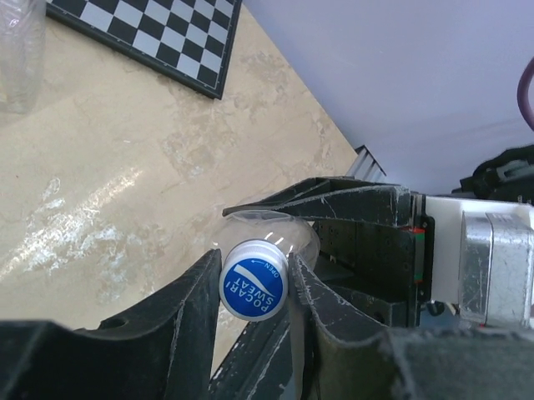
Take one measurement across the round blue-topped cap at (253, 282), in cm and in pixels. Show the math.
Real size ≈ 3.3 cm
Opposite edges: (253, 240), (253, 321)
Apparent size = 321 − 240 = 81 px
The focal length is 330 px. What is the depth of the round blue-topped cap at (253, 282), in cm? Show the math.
Distance from the camera = focal length × real size ÷ apparent size = 330 × 3.3 ÷ 81 = 13.4 cm
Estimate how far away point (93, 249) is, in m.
0.410
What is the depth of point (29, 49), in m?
0.331
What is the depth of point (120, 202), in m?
0.443
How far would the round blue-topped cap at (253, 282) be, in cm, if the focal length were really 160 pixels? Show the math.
Distance from the camera = focal length × real size ÷ apparent size = 160 × 3.3 ÷ 81 = 6.5 cm
